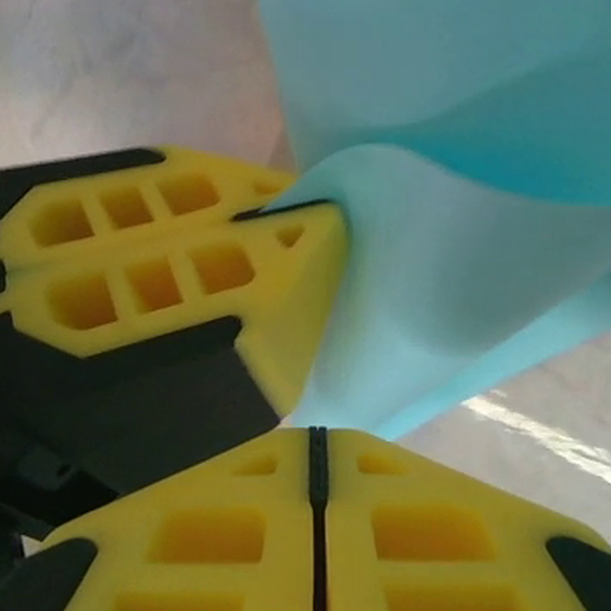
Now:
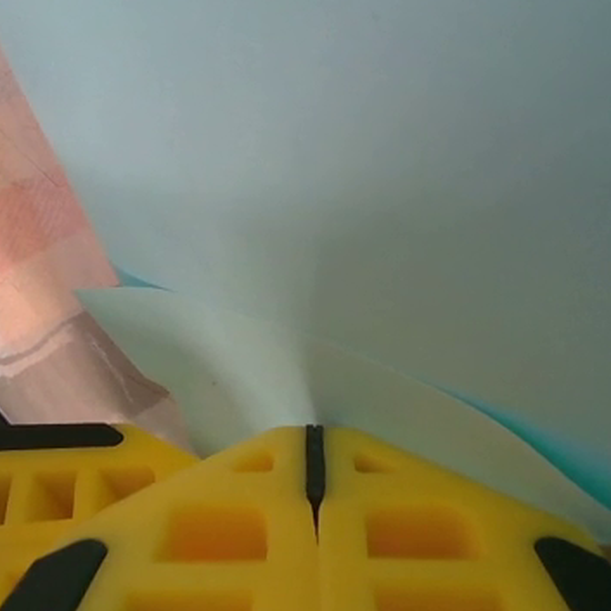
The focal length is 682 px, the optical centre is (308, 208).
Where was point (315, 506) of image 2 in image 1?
on the gripper
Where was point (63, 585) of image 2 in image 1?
on the gripper
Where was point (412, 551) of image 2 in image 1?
on the gripper
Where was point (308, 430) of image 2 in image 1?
on the gripper
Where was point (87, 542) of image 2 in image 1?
on the gripper
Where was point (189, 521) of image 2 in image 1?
on the gripper
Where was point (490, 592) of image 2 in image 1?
on the gripper
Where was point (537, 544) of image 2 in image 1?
on the gripper
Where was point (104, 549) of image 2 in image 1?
on the gripper
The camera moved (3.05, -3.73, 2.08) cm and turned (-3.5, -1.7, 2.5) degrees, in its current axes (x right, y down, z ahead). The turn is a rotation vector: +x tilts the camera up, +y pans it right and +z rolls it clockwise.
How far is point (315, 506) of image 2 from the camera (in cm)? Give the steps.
Match in image 1: it moves with the camera, so can't triangulate
Depth ≈ 6.8 cm
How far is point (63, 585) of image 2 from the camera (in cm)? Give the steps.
Match in image 1: it moves with the camera, so can't triangulate
Depth ≈ 5.6 cm
